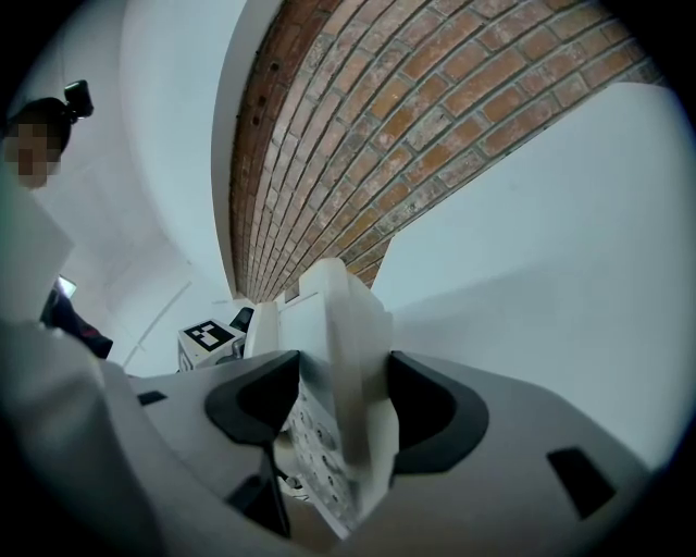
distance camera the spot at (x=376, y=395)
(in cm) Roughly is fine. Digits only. 8
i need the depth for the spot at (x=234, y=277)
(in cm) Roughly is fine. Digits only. 162
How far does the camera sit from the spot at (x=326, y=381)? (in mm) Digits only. 75
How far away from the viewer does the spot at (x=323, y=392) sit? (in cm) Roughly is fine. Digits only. 8
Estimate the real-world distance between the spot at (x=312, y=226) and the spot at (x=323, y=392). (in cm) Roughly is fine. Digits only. 65
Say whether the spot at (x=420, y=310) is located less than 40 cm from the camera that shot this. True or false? true
